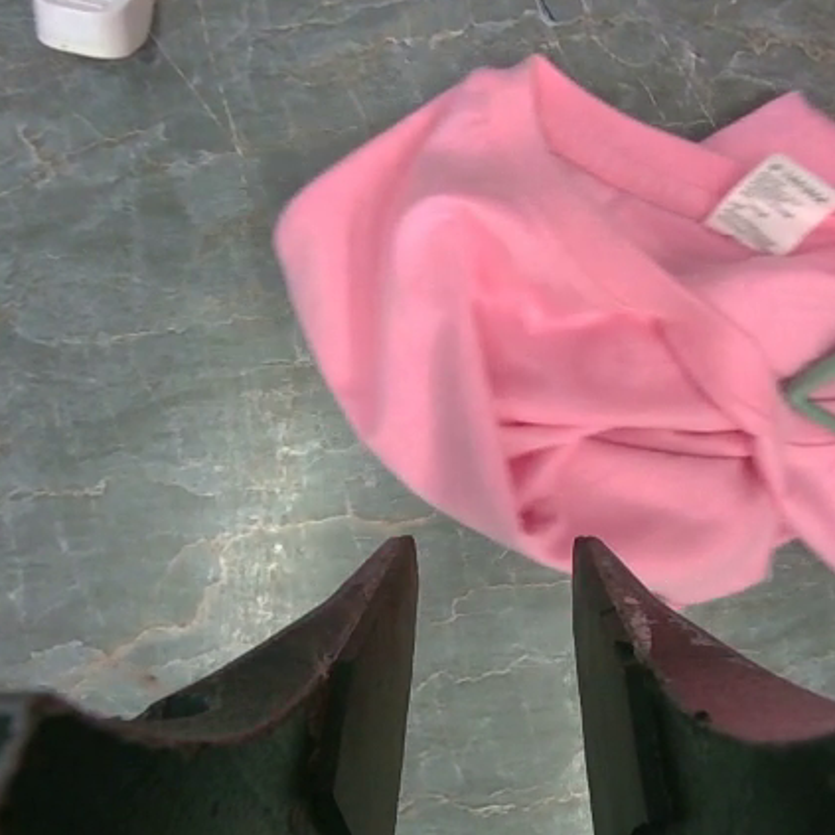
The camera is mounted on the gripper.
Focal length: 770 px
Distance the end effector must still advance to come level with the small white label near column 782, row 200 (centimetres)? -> 16.4 centimetres
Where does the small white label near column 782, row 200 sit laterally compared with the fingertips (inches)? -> 4.1 inches to the right
